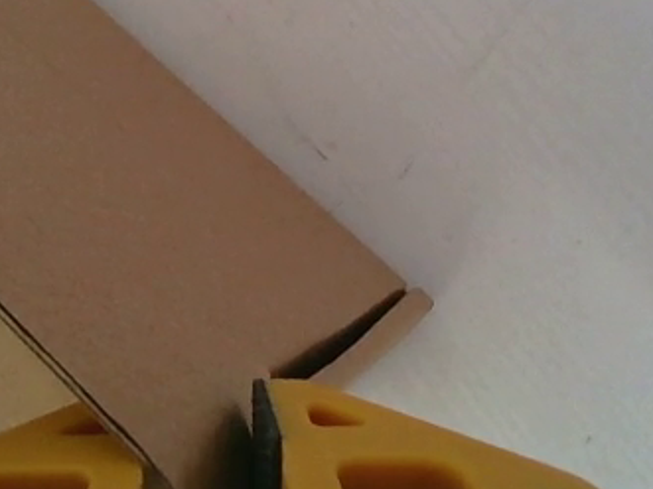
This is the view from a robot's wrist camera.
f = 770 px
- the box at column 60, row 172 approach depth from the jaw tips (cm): 4.1
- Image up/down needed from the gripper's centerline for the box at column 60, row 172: up
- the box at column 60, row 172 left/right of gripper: left
